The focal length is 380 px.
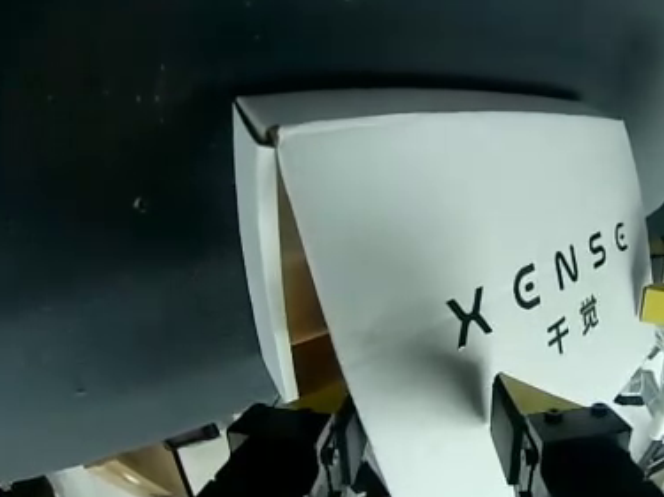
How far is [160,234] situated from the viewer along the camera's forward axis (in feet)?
0.43

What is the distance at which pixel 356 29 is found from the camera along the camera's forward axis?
0.11 meters

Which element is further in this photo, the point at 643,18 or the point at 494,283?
the point at 643,18

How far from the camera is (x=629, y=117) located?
0.23 m

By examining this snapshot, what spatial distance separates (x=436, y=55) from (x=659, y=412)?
1.50 meters

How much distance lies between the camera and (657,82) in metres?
0.21

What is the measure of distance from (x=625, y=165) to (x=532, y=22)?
0.12m

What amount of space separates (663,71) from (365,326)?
0.34 m

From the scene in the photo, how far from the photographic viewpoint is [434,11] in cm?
11.7

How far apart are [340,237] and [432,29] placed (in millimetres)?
90

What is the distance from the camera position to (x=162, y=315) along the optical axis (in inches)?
6.14

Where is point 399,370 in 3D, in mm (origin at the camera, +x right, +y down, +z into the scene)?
(19, 37, 108)

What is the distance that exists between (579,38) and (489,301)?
0.529ft

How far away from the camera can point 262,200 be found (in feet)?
0.33

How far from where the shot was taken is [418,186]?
0.363ft

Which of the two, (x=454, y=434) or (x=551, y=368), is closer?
(x=454, y=434)

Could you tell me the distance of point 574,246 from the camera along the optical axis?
147 millimetres

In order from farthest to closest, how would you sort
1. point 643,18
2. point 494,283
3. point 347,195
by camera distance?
point 643,18, point 494,283, point 347,195

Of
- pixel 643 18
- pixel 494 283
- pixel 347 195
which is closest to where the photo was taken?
pixel 347 195

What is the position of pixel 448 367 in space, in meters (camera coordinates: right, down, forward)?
(0.037, 0.040, 0.115)

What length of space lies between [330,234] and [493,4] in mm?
119

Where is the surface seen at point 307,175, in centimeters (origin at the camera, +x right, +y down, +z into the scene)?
(-0.7, -1.9, 9.8)

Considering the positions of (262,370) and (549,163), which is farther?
(262,370)
